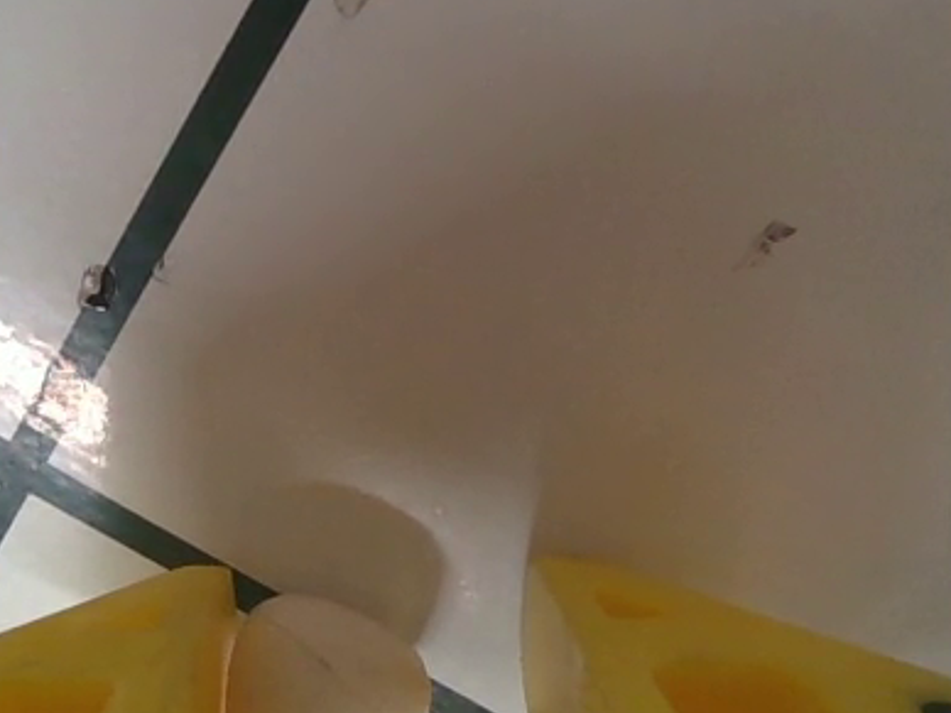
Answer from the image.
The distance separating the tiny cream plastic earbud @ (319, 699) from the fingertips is 1 cm.
